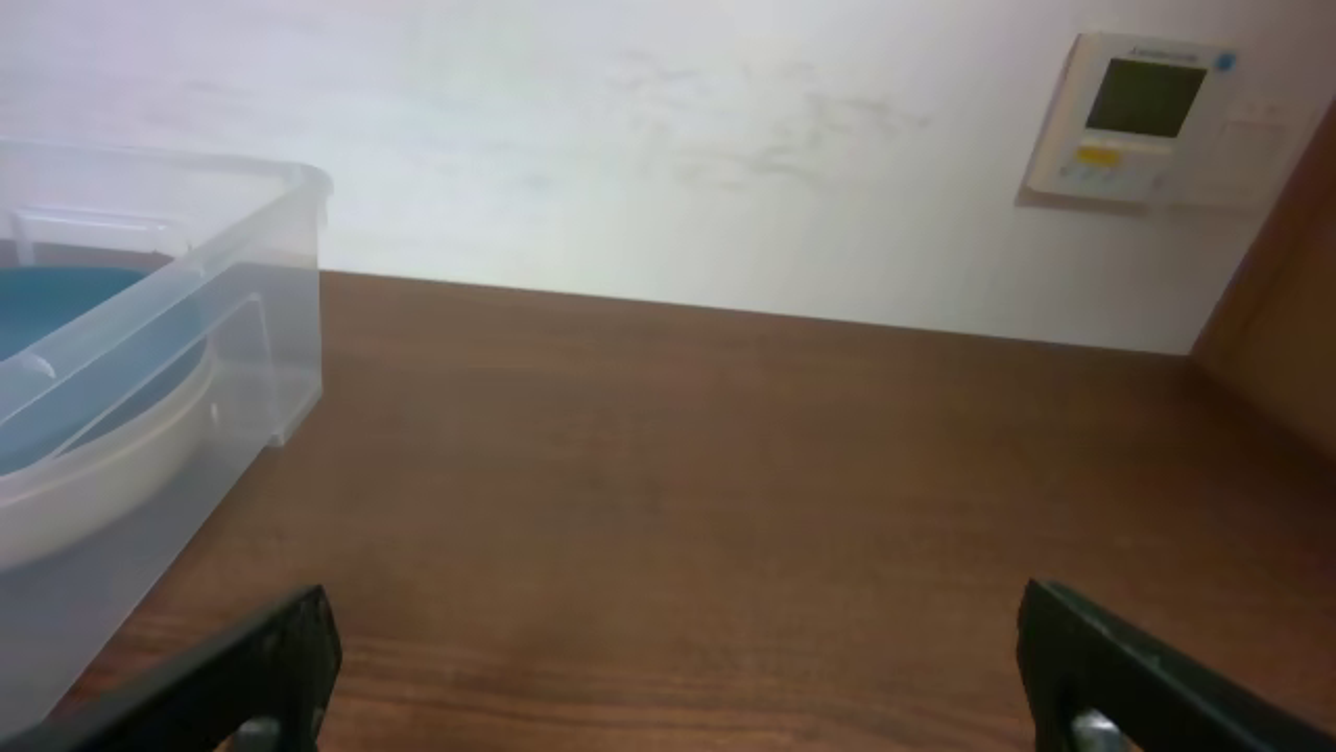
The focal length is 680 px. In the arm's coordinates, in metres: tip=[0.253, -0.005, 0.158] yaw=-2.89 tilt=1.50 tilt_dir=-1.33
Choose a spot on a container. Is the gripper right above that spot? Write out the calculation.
Container: pixel (159, 283)
Where the gripper would land: below the picture
Error right in the picture ≈ -0.183 m
Error up in the picture ≈ 0.167 m
Picture right, in the arm's axes = (cos(yaw), sin(yaw)) = (cos(-2.89), sin(-2.89)) = (-0.969, -0.249)
Picture up, in the arm's axes = (-sin(yaw), cos(yaw)) = (0.249, -0.969)
Move = error right × picture right + error up × picture up = -0.183 × (-0.969, -0.249) + 0.167 × (0.249, -0.969) = (0.219, -0.116) m
New position = tip + move = (0.253, -0.005) + (0.219, -0.116) = (0.472, -0.121) m
Distance to move = √(0.219² + (-0.116)²) = 0.248 m
Lined up (within 0.02 m)? 0.248 ≥ 0.02, so no
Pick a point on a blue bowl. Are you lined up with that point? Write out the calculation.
Blue bowl: pixel (49, 293)
Where the gripper would land: below the picture
Error right in the picture ≈ -0.328 m
Error up in the picture ≈ 0.276 m
Picture right, in the arm's axes = (cos(yaw), sin(yaw)) = (cos(-2.89), sin(-2.89)) = (-0.969, -0.249)
Picture up, in the arm's axes = (-sin(yaw), cos(yaw)) = (0.249, -0.969)
Move = error right × picture right + error up × picture up = -0.328 × (-0.969, -0.249) + 0.276 × (0.249, -0.969) = (0.387, -0.186) m
New position = tip + move = (0.253, -0.005) + (0.387, -0.186) = (0.640, -0.191) m
Distance to move = √(0.387² + (-0.186)²) = 0.429 m
Lined up (within 0.02 m)? 0.429 ≥ 0.02, so no
